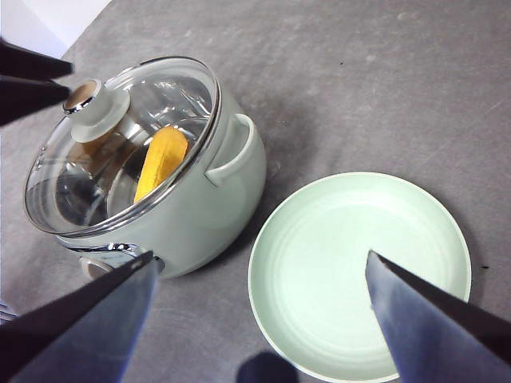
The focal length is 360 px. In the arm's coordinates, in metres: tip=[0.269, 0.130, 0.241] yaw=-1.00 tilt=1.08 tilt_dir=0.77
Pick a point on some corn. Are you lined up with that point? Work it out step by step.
Corn: at (160, 162)
Spot straight below the gripper: (351, 378)
Error right in the image ≈ -0.180 m
Error up in the image ≈ 0.231 m
Image right, in the arm's axes = (cos(yaw), sin(yaw)) = (cos(-1.00), sin(-1.00)) = (0.540, -0.841)
Image up, in the arm's axes = (-sin(yaw), cos(yaw)) = (0.841, 0.540)
Move = error right * image right + error up * image up = -0.180 * (0.540, -0.841) + 0.231 * (0.841, 0.540) = (0.097, 0.276) m
Goal = tip + move = (0.269, 0.130) + (0.097, 0.276) = (0.366, 0.406) m
Distance to move = sqrt(0.097^2 + 0.276^2) = 0.293 m
Lined up (within 0.02 m)? 0.293 >= 0.02, so no
